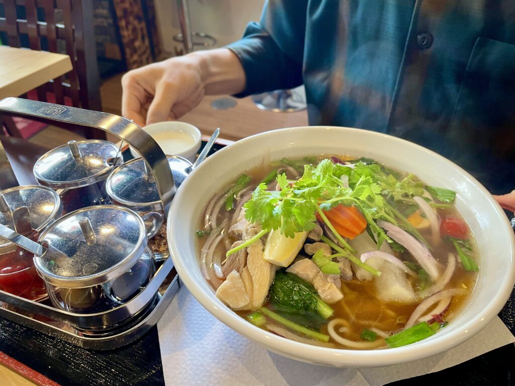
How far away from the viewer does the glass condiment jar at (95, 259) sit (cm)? 28 centimeters from the camera.
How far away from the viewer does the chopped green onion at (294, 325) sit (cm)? 30 centimeters from the camera.
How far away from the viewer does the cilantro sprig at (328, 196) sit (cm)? 31 centimeters from the camera.
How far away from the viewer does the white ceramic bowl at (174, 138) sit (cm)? 47 centimeters from the camera.
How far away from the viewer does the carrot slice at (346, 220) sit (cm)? 31 centimeters from the camera.
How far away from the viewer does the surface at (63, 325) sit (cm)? 30 centimeters from the camera.
